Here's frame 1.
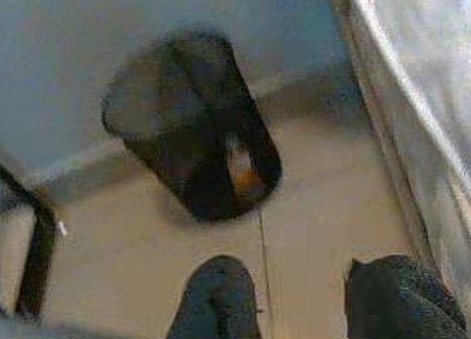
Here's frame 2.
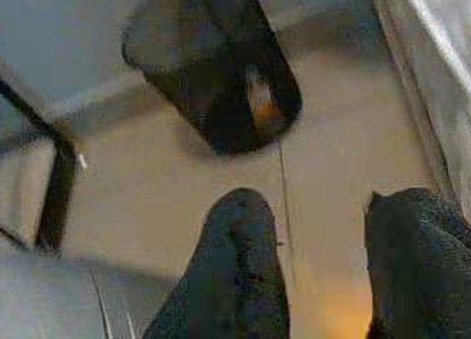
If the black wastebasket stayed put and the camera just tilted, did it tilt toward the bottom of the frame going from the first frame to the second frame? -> Yes
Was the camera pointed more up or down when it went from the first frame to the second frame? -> Down
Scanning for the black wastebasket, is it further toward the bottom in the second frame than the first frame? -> No
